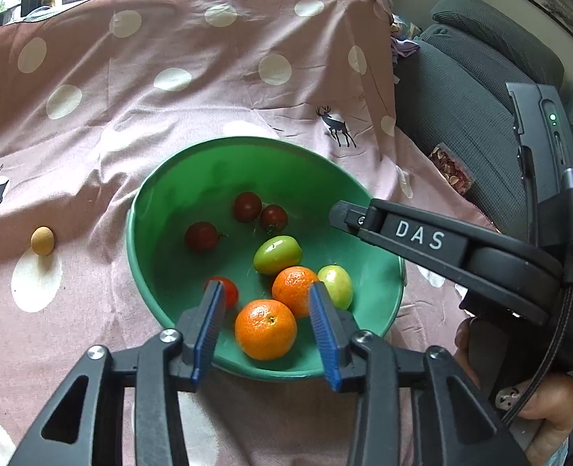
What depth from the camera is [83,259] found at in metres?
0.173

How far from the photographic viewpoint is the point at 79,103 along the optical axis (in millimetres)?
255

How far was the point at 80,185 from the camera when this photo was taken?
6.98 inches

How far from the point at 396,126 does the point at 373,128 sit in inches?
4.90

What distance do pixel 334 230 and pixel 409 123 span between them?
1.556 feet

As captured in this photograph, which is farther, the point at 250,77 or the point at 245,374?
the point at 250,77

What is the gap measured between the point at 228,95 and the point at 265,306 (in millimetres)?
376

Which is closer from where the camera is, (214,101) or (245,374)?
(245,374)

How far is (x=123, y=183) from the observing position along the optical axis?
198 mm

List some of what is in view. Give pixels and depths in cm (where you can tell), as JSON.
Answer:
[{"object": "bright red tomato", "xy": [229, 289]}, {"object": "pink spotted cloth", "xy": [187, 99], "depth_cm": 35.1}, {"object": "larger", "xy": [278, 254], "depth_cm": 21.2}, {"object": "grey sofa", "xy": [467, 91], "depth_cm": 48.8}]

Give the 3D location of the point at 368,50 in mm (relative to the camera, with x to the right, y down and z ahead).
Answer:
(193, -405, 438)

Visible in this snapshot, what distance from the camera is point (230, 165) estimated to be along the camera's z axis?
0.230m

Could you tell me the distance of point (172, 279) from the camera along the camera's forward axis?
7.31 inches

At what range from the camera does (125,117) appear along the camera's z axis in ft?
0.904

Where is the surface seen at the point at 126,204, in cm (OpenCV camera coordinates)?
(-13.6, -2.3, 18.4)

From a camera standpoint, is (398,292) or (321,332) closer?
(321,332)

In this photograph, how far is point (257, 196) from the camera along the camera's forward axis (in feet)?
0.836

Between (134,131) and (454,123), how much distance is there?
2.240ft
